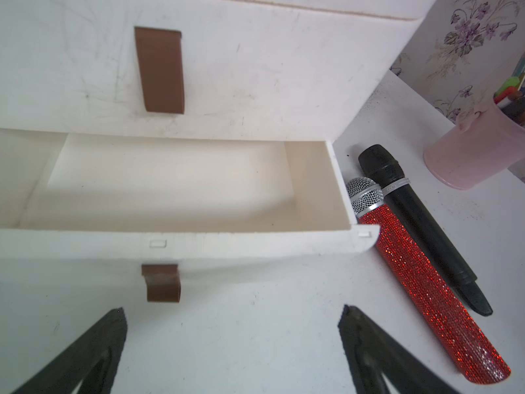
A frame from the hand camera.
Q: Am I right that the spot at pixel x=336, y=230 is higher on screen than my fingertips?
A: Yes.
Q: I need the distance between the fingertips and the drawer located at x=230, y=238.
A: My estimate: 42 millimetres.
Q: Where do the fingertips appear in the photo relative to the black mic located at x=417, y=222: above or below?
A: In the photo, the fingertips are below the black mic located at x=417, y=222.
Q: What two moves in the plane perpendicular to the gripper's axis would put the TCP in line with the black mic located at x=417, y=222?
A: It's 246 millimetres right and 78 millimetres down.
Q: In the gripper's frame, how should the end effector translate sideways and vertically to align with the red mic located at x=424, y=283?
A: Move 220 millimetres right and 114 millimetres down.
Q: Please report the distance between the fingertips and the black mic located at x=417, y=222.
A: 318 millimetres.
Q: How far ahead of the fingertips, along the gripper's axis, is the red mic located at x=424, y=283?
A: About 122 millimetres, forward only.
